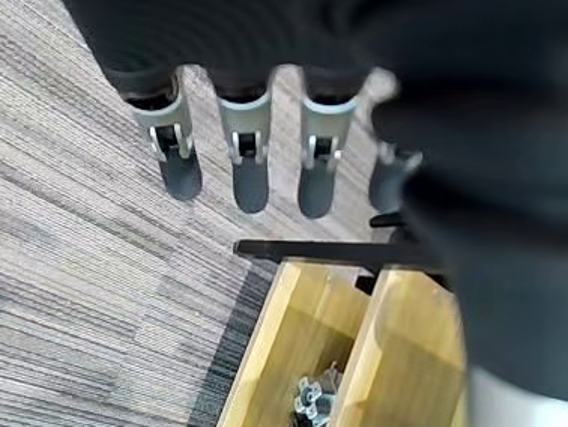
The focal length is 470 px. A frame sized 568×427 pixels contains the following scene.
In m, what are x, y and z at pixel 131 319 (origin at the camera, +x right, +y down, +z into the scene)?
(-0.210, 0.148, 0.656)

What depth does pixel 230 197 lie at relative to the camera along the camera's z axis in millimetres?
748

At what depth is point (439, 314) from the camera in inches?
22.73

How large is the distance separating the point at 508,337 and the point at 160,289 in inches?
26.06

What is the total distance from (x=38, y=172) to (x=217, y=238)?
248 millimetres

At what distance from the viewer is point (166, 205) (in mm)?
687

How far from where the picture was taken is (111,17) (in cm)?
8.4

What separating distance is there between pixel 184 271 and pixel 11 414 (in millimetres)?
272

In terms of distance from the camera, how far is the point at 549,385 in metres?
0.056

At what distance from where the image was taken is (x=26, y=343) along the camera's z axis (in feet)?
1.910

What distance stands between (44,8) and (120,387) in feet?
1.575

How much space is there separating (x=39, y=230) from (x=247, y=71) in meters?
0.579

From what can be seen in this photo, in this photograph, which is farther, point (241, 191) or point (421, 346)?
point (421, 346)

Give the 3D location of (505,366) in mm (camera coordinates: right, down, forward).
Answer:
(30, 21, 60)

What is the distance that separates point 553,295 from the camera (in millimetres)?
52

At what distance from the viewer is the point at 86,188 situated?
628 mm

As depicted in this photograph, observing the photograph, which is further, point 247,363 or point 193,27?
point 247,363

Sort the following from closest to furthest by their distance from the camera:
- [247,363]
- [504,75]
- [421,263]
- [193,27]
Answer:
[504,75], [193,27], [421,263], [247,363]

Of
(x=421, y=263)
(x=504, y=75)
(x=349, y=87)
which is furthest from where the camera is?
(x=421, y=263)

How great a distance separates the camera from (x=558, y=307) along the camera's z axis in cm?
5.2

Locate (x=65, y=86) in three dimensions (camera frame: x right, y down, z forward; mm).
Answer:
(-263, -150, 617)

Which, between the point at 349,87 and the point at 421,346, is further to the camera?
the point at 421,346

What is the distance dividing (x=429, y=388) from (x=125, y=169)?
0.490 metres
